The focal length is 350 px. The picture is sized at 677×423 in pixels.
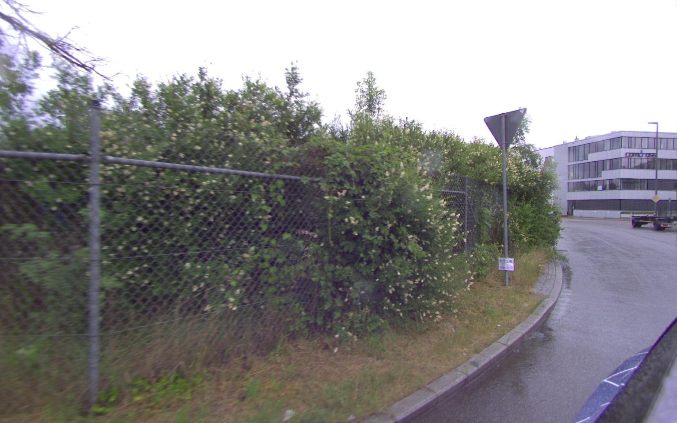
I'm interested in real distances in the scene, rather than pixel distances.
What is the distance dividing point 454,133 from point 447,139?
0.46m

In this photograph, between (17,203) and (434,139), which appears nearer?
(17,203)

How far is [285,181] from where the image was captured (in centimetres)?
392

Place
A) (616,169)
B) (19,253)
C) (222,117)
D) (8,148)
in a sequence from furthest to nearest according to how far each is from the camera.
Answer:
(616,169), (222,117), (19,253), (8,148)

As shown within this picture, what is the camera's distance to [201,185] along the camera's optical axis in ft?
11.0

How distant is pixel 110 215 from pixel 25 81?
5.33 feet

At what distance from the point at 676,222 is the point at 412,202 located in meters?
32.9

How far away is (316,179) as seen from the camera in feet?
12.1

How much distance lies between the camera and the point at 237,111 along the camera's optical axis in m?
3.85

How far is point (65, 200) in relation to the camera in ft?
10.1

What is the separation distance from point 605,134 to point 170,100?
8008 cm

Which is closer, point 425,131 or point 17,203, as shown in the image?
point 17,203

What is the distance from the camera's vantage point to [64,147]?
3024 millimetres

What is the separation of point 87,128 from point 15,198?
81cm

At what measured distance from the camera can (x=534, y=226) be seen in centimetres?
1075

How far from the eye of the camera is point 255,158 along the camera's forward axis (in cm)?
348

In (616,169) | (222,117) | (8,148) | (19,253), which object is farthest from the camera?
(616,169)

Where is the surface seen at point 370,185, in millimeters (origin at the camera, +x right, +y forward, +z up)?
(425, 4035, 244)

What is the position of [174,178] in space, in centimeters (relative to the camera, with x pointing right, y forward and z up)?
(-160, 352, 28)

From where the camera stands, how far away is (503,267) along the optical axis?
6701mm

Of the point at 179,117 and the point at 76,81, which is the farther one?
the point at 179,117

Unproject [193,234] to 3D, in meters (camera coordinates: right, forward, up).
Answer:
(-1.50, 3.73, -0.28)

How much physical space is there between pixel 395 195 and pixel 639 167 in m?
77.0
